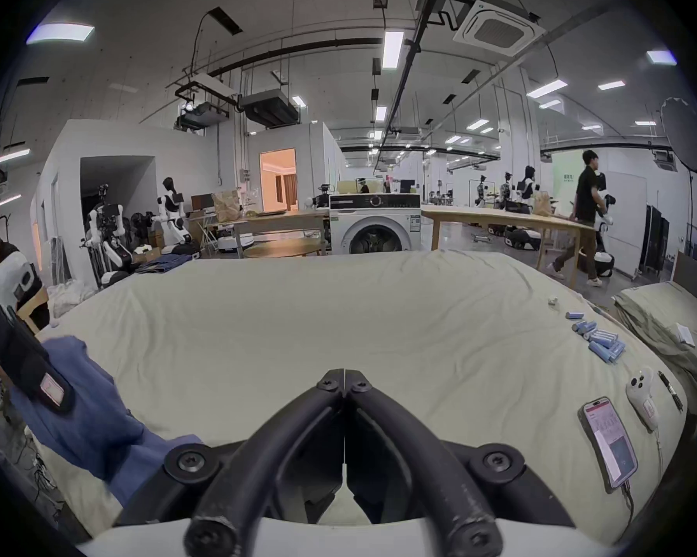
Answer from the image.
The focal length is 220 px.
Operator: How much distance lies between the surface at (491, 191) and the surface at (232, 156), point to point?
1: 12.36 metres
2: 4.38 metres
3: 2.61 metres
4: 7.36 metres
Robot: 4: 7.36 metres
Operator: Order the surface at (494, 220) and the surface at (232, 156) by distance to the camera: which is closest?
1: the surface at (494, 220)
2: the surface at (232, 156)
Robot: 1: the surface at (494, 220)
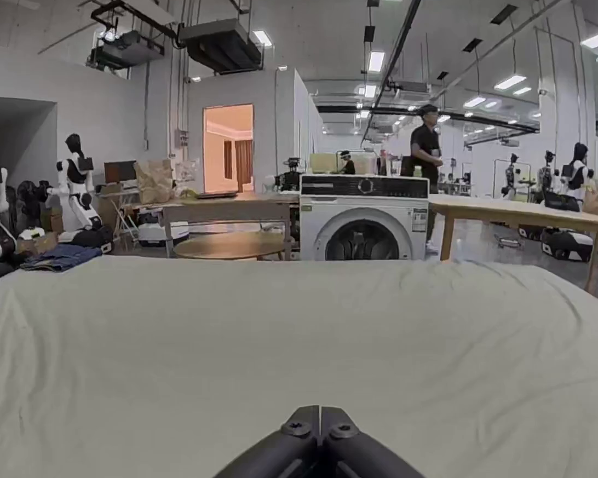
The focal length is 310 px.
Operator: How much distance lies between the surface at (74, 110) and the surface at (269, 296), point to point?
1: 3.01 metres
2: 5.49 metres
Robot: 2: 5.49 metres
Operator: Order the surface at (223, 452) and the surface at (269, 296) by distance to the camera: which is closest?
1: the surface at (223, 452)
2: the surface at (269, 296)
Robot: 1: the surface at (223, 452)
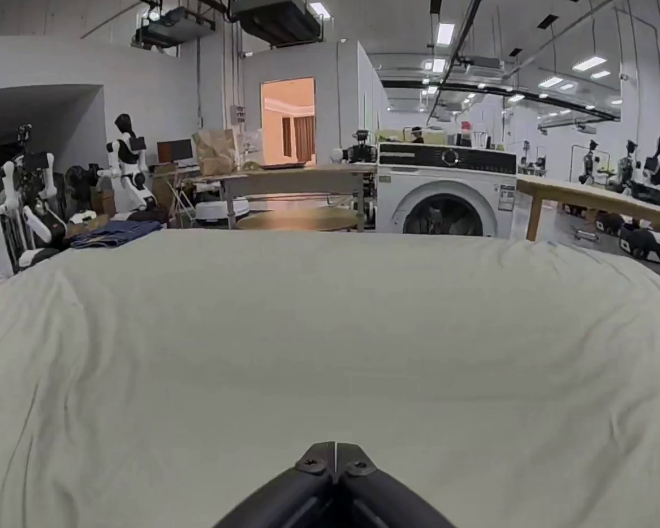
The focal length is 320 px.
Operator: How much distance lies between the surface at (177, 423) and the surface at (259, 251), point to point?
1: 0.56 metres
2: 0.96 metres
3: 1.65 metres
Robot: 1: 0.56 metres
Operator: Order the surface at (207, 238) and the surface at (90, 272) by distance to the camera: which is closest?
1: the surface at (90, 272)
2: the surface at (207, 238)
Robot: 1: the surface at (90, 272)
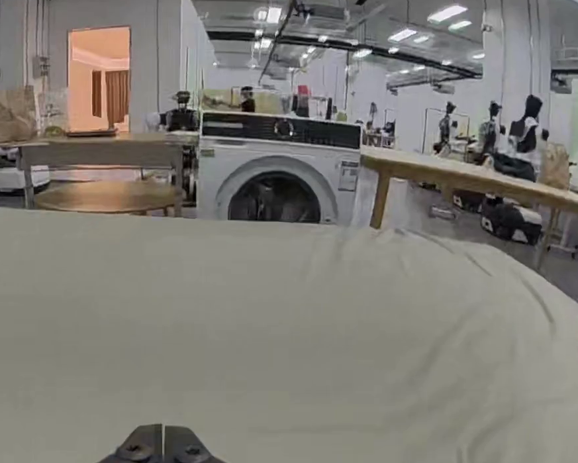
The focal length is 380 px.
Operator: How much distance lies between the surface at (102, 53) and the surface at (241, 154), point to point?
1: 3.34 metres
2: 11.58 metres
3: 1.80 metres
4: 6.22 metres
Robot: 4: 6.22 metres
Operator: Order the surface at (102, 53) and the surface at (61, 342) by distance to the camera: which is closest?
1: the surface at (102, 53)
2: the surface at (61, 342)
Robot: 2: the surface at (61, 342)
